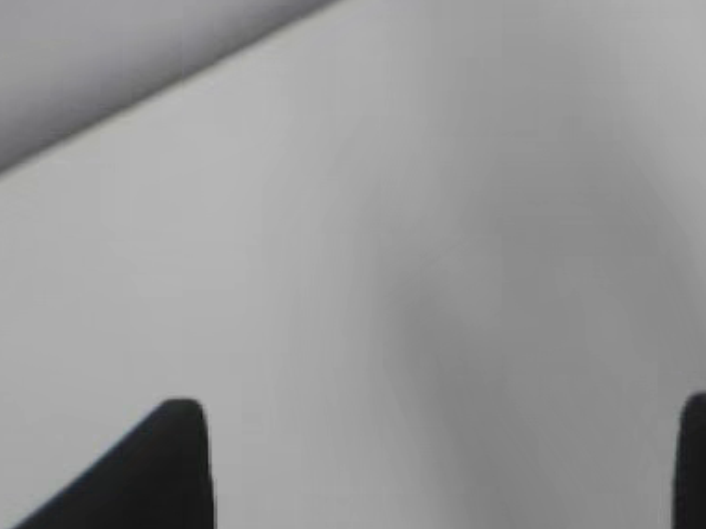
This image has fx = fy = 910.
The spot at (472, 271) — depth? Reply in plain English.
33.8 cm, roughly.

What is the Euclidean distance between the spot at (370, 138) and the spot at (188, 425)? Reply in plain English.
Best guess: 27.1 cm.

Looking at this photo, what's the depth of the spot at (396, 167)? Reply in plain English.
Somewhere near 36.6 cm.

Which one is farther, camera-wise: the spot at (407, 182) or the spot at (188, 425)? Reply in plain English.
The spot at (407, 182) is farther.

